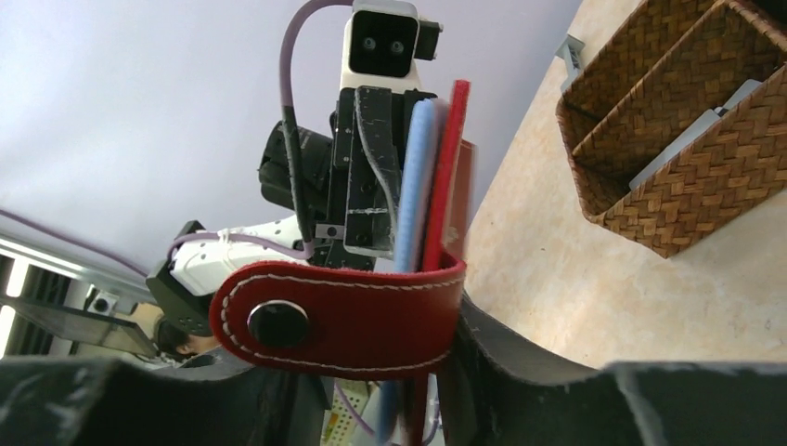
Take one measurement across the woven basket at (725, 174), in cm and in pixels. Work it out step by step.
Real size ≈ 12.3 cm
Edges: (647, 72), (746, 210)
Apparent size = √((746 - 647)² + (210 - 72)²) = 170 px
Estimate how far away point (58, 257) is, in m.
0.746
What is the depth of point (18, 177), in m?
0.723
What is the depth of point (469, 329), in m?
0.091
